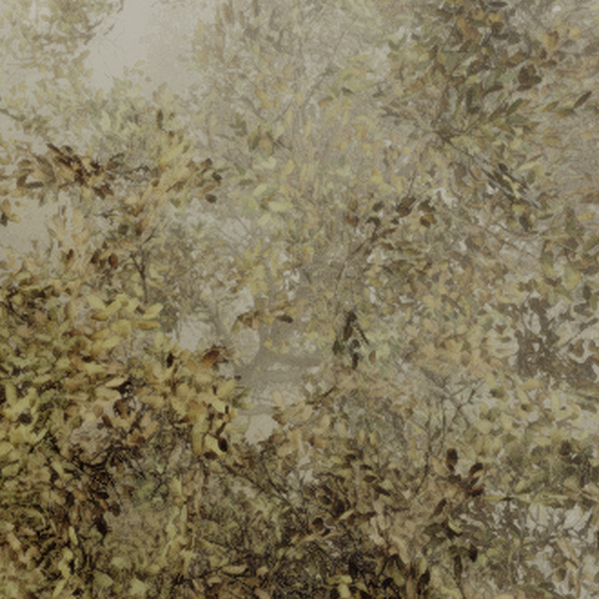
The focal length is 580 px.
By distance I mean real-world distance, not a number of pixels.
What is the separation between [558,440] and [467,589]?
1340 millimetres

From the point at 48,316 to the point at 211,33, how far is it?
8.47 meters

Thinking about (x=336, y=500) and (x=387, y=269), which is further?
(x=336, y=500)

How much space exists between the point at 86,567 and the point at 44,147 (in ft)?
60.9

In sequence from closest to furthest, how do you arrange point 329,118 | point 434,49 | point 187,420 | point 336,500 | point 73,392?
point 73,392 < point 187,420 < point 434,49 < point 336,500 < point 329,118

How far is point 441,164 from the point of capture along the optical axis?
4.02m

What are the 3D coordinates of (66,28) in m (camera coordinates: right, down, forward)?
(-2.57, -3.00, 5.80)

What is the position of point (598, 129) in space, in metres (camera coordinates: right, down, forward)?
(2.13, -1.27, 4.46)

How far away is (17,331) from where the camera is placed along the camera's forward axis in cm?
364

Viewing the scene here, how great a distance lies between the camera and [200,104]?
24.1 feet

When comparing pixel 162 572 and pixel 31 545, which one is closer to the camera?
pixel 31 545

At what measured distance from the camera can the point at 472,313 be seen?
18.2 feet

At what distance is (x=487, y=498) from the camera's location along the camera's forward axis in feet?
12.0

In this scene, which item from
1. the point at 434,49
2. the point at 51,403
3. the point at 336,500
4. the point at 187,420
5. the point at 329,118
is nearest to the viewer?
the point at 187,420

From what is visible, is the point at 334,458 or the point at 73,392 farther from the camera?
the point at 334,458

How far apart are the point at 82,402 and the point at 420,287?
402 cm

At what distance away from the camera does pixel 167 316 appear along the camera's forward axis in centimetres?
634

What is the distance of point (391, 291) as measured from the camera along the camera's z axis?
6.78 m

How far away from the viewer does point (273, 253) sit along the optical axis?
14.5ft

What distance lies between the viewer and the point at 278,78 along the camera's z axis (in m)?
5.26

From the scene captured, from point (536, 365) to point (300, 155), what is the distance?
184 inches

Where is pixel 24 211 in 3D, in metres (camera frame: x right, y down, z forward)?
(-7.78, -2.49, 15.26)

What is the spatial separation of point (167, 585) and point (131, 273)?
285 cm
